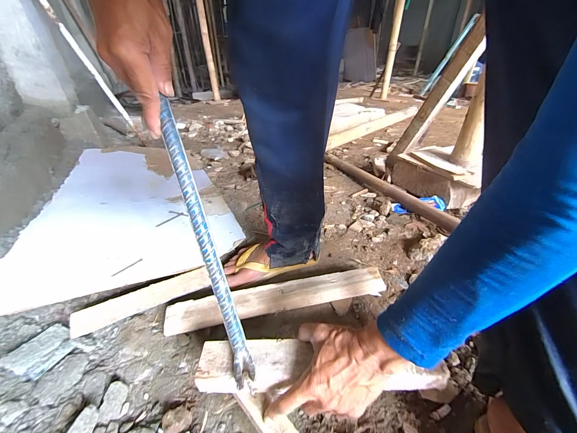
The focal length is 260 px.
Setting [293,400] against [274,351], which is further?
[274,351]

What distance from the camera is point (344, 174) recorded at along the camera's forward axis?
106.2cm

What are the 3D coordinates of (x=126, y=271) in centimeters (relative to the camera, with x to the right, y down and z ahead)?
(-37.0, 12.6, 60.2)

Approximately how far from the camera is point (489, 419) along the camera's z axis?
33.9 cm

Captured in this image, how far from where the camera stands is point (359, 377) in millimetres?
309

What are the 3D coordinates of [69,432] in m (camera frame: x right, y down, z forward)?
(-0.291, 0.288, 0.350)

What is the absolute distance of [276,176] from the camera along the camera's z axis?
0.447 m

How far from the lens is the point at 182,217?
0.799m

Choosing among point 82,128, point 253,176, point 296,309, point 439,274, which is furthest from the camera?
point 82,128

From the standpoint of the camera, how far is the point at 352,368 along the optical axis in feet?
1.014

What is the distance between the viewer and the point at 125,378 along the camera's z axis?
1.438 ft

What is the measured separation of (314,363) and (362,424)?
155mm

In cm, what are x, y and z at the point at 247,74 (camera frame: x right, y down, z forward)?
(-5.5, -19.1, 35.4)

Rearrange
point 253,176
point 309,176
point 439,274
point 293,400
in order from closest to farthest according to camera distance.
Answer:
point 439,274 < point 293,400 < point 309,176 < point 253,176

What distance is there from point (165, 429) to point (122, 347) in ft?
0.572

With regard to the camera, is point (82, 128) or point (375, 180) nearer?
point (375, 180)

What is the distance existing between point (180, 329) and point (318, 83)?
486mm

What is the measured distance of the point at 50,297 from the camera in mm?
545

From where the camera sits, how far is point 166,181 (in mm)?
1101

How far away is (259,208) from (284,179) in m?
0.450

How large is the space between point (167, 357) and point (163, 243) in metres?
0.321

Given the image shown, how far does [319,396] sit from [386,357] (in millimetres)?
93

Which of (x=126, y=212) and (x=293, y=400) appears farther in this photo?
(x=126, y=212)
